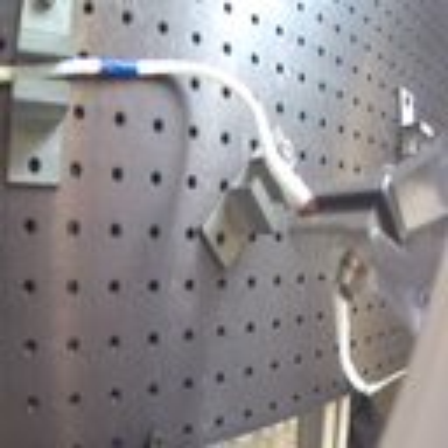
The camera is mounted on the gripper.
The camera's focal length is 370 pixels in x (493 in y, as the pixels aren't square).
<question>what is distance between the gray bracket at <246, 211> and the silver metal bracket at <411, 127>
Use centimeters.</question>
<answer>23.8 cm.</answer>
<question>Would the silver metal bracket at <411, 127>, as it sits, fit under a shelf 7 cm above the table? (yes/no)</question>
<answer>Yes.</answer>
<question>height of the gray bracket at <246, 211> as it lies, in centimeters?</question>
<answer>2.8 cm.</answer>
